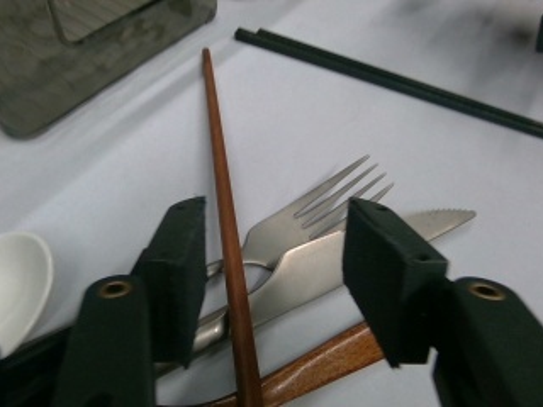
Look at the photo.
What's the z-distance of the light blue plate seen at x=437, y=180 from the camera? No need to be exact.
Not in frame
Find the fork. Give the pixel, then the depth in cm.
x=309, y=217, 16 cm
What's the z-distance of the spot at x=341, y=107 from the camera? No need to be exact.
21 cm
Which has the larger depth value, the spot at x=413, y=73 or the brown chopstick seen at x=224, y=185?
The spot at x=413, y=73
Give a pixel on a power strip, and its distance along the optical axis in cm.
Can't see any power strip
